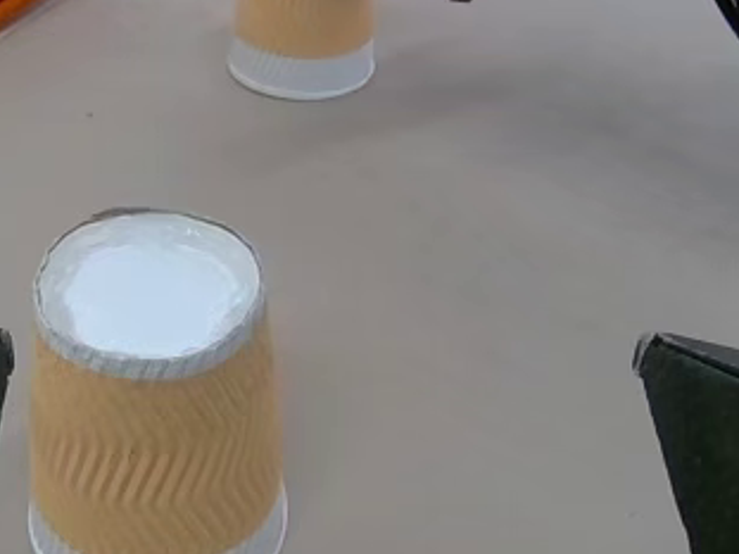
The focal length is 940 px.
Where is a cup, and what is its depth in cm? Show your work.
Position in the image: (158, 514)
Endpoints: (32, 416), (279, 416)
Apparent span = 279 − 32 = 247 px
Physical span ≈ 5.7 cm
Depth = focal length × physical span ÷ apparent span = 940 × 5.7 ÷ 247 = 21.7 cm
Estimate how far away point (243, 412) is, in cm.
20.8
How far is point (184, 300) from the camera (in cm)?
20.0
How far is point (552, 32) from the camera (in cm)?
47.2
